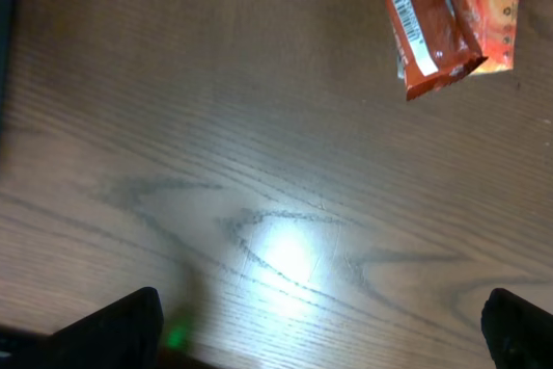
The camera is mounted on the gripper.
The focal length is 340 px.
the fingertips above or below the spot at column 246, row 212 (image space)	below
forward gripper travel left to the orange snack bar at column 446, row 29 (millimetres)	148
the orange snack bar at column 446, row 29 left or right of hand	right
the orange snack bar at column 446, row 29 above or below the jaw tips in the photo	above
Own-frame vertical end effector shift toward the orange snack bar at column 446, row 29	up
